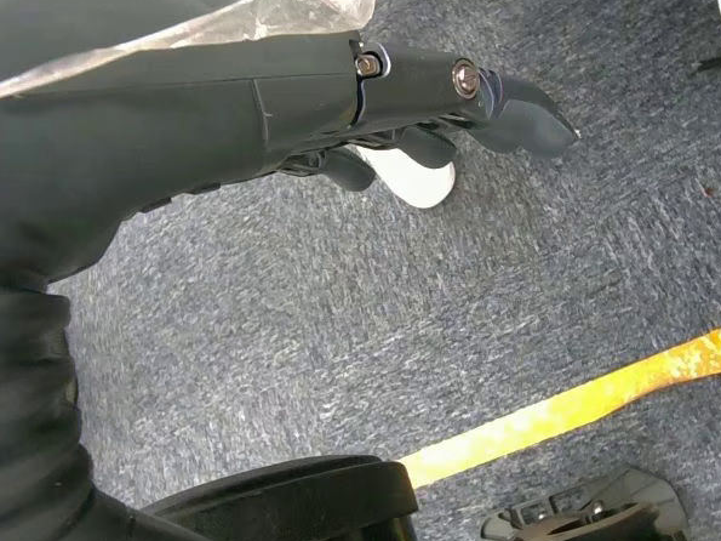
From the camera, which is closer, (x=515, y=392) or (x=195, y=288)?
(x=515, y=392)

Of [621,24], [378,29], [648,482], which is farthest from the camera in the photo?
[378,29]

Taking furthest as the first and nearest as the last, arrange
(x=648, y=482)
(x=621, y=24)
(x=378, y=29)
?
1. (x=378, y=29)
2. (x=621, y=24)
3. (x=648, y=482)

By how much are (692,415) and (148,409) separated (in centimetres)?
95.8

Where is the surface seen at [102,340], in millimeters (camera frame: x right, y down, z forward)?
(-570, 156, 1230)

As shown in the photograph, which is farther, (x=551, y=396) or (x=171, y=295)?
(x=171, y=295)

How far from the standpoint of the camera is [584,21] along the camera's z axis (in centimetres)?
70.8

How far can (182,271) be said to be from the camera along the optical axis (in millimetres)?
1119

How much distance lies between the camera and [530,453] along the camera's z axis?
612 mm

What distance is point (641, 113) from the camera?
2.060ft

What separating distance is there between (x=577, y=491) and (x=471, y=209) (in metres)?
0.39

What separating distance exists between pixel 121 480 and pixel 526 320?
869mm

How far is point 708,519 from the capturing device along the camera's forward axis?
0.49 meters

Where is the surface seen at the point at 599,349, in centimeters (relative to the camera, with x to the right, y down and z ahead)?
(28.3, 9.4, 59.1)

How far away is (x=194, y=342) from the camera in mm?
1041

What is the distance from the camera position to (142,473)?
1041 millimetres

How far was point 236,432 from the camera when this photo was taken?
0.92 m

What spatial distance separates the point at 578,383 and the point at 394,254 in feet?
1.10

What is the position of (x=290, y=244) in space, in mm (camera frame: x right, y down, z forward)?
(-121, -46, 949)

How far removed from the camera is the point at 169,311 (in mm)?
1112

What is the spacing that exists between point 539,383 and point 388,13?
705 millimetres

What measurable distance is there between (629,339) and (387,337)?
0.34 metres

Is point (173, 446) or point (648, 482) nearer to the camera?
point (648, 482)
